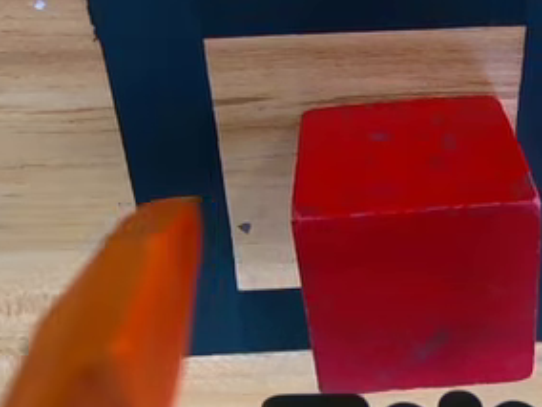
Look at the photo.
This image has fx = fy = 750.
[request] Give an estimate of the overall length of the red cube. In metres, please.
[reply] 0.053 meters.
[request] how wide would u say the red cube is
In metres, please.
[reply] 0.037 meters.
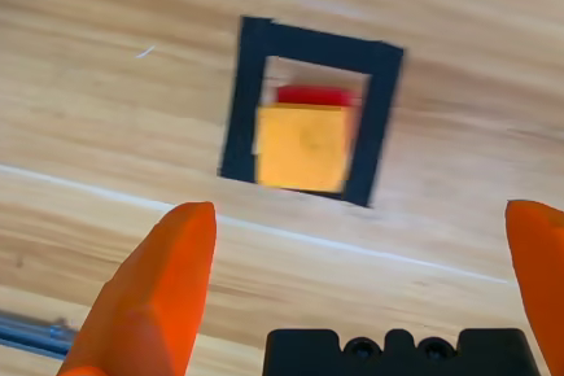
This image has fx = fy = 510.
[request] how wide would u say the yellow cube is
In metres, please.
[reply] 0.045 meters.
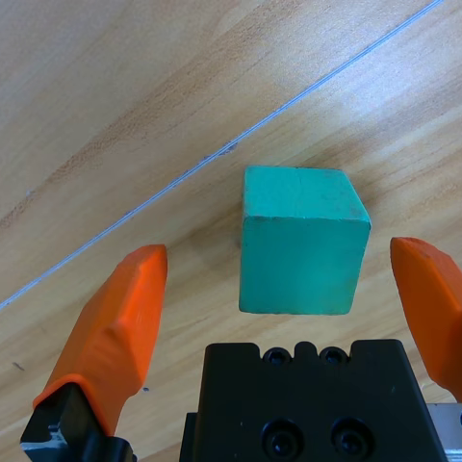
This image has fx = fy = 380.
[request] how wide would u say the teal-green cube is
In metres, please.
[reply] 0.039 meters.
